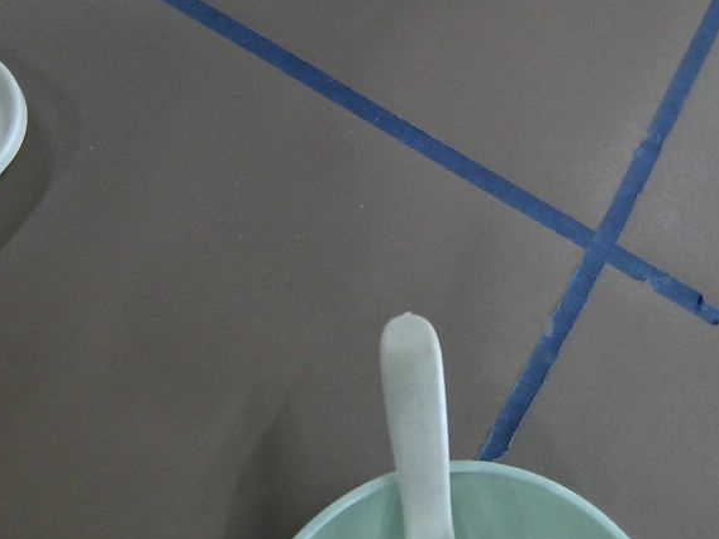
Seen from the camera, pixel (122,156) lies at a depth of 0.25 metres.
The distance between the camera and pixel (385,452) comes out to 0.23 metres.
Relative to the camera, pixel (448,365) sits at a depth of 0.24 metres.
Pixel (448,365) and pixel (81,278) are 0.15 metres apart.
The segment joining pixel (552,244) and pixel (385,452) has a length of 0.11 metres.
The z-distance from the camera to pixel (341,68) is 0.27 metres.
From the lens, pixel (81,278) is about 0.24 metres away.
